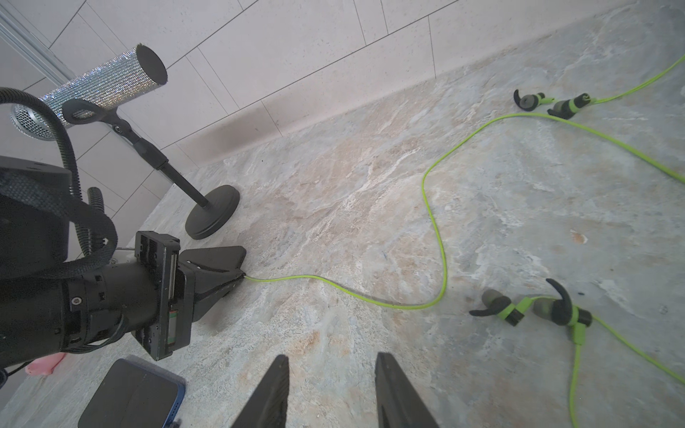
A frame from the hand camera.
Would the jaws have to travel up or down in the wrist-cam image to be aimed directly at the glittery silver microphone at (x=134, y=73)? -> up
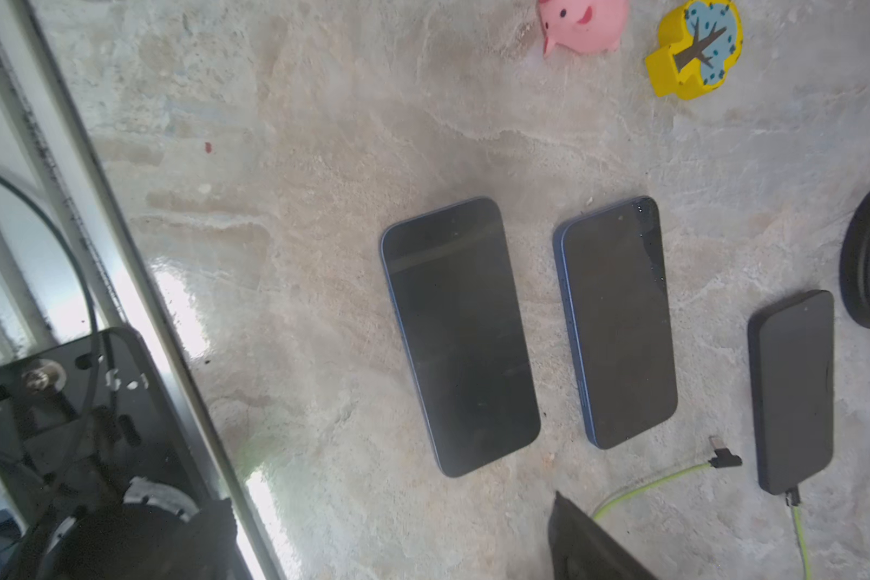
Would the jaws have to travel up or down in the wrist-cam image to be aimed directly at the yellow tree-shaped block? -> up
